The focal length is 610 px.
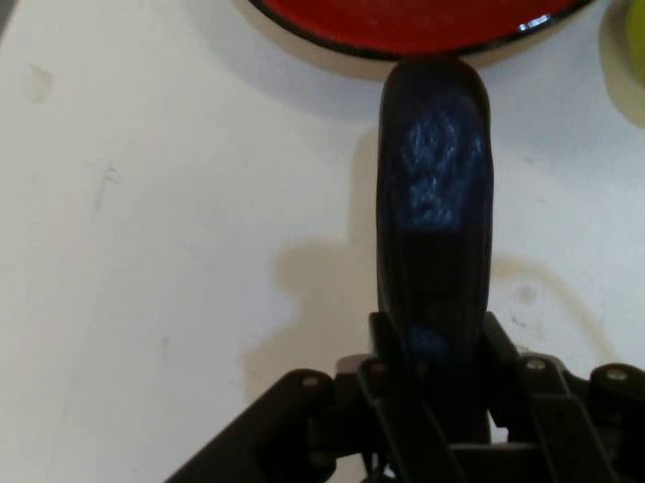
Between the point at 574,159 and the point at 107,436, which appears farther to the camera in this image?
the point at 107,436

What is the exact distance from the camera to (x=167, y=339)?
1.116 ft

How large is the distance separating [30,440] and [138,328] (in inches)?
3.78

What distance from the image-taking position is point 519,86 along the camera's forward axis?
299 millimetres

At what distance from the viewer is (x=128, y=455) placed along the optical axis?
1.129 ft

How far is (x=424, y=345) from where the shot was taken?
6.43 inches

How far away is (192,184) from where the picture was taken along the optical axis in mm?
340

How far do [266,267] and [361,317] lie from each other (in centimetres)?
5.8

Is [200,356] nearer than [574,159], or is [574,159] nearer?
[574,159]

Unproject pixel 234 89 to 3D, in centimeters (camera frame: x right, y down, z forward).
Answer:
(-4.9, -8.4, 33.7)

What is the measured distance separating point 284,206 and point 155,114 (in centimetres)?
9.4

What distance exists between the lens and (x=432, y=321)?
164 mm

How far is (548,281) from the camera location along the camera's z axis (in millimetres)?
291

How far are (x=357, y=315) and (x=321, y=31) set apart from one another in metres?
0.14

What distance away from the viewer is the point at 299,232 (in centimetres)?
32.4

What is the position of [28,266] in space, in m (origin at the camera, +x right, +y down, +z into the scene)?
(-0.174, 0.015, 0.363)

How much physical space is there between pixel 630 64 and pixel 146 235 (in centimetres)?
26.2

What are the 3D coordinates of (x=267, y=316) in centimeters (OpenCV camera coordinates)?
(-3.0, 4.1, 32.7)

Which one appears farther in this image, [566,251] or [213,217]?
[213,217]

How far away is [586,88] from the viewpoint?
0.29 m

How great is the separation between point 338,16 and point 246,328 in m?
0.17
